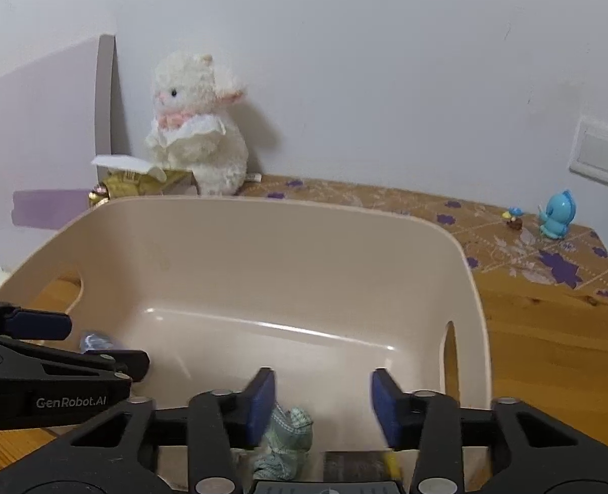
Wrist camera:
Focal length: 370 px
Input: depth from camera for point [560, 464]
(Unit: meters)
Output: The camera is 0.050 m from point [560, 464].
Input: Guess how far point [229, 13] is from the lens. (Unit: meters)
Output: Looks like 0.510 m.
Input: Which object has the greater depth, point [454, 1] or point [217, 472]?
Output: Point [454, 1] is the farther one.
Input: What is the true 3D distance from point [394, 38] to point [229, 13]? (Unit: meters)
Output: roughly 0.256 m
Input: camera to point [394, 38] distance pls
(Unit: meters)
Output: I'd estimate 0.470 m.
